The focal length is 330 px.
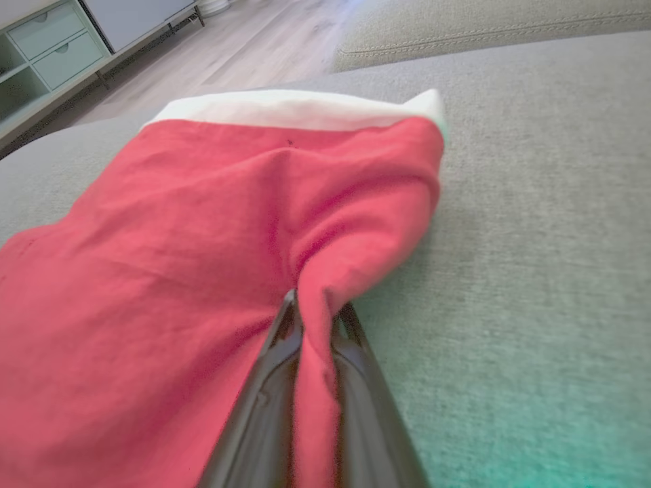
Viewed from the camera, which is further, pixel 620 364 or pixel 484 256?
pixel 484 256

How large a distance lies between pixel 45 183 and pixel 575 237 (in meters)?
0.347

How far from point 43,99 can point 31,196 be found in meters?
1.933

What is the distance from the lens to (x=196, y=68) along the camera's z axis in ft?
6.020

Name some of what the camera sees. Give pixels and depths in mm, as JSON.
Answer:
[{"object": "garment", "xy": [163, 271], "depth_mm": 91}]

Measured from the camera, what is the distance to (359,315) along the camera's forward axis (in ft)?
0.333

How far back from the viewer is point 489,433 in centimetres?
7.3

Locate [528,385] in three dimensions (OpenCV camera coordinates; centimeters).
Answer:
(4.8, 3.4, 7.8)

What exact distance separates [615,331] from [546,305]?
0.051 feet

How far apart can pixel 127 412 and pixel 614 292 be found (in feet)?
0.422

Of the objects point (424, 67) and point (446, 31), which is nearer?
point (424, 67)

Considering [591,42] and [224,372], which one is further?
[591,42]

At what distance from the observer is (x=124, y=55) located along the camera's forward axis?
6.510 feet

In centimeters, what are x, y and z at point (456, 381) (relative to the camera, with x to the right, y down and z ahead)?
(3.3, 3.5, 8.3)

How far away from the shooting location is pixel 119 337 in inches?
3.29

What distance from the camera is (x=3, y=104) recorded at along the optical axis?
1552 mm

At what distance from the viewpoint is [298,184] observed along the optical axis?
0.100 metres

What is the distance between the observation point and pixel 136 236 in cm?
9.7
